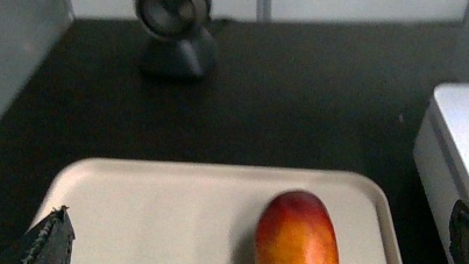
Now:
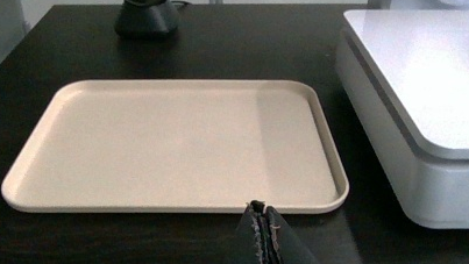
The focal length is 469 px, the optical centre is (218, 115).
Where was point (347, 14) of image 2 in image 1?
[438, 95]
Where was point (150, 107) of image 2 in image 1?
[171, 206]
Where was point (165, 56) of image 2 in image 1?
[196, 111]
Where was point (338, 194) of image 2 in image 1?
out of view
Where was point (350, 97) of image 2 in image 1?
[436, 220]
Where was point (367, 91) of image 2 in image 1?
hidden
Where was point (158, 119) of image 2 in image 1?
[179, 228]
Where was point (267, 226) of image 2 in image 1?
on the gripper
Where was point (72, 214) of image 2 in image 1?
out of view
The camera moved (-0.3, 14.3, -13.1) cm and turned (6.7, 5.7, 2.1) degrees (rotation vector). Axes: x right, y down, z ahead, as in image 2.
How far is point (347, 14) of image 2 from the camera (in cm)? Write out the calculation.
Same point in image 1: (438, 95)
Lens distortion: small
With the camera's turn undone = (438, 95) rotated by (-6.7, -5.7, -2.1) degrees = (384, 143)
Disparity in y = 143 - 14 = 129 px
Pixels from centre = 143 - 115 = 28 px
Depth = (focal length · move down - pixels from centre · move ahead) / disparity = (469 · 14.3 - 28 · (-13.1)) / 129 = (6706.7 - (-366.8)) / 129 = 7073.5 / 129 = 54.8 cm
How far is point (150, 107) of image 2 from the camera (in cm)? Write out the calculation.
Same point in image 1: (171, 206)
Lens distortion: small
With the camera's turn undone = (171, 206) rotated by (-6.7, -5.7, -2.1) degrees = (126, 269)
Disparity in y = 269 - 107 = 162 px
Pixels from centre = 269 - 115 = 154 px
Depth = (focal length · move down - pixels from centre · move ahead) / disparity = (469 · 14.3 - 154 · (-13.1)) / 162 = (6706.7 - (-2017.4)) / 162 = 8724.1 / 162 = 53.9 cm
